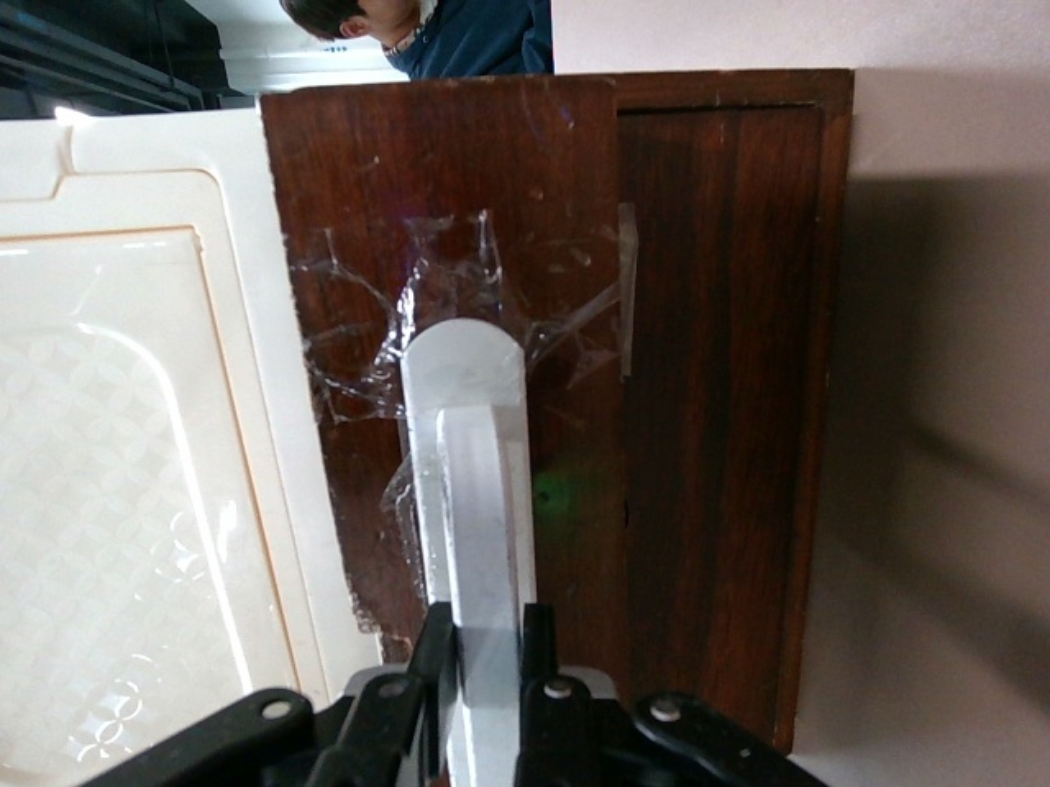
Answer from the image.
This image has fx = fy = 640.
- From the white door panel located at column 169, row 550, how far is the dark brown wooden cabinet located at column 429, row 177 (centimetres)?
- 22.1 cm.
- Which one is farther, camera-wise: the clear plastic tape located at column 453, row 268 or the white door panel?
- The white door panel.
